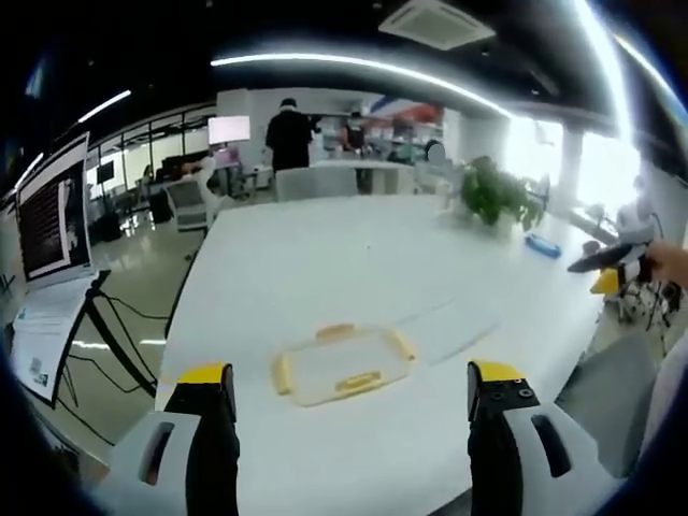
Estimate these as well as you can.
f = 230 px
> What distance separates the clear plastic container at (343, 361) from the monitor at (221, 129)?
Roughly 2975 mm.
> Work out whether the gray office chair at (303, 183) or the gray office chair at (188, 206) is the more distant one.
The gray office chair at (188, 206).
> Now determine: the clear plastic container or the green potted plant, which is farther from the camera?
The green potted plant.
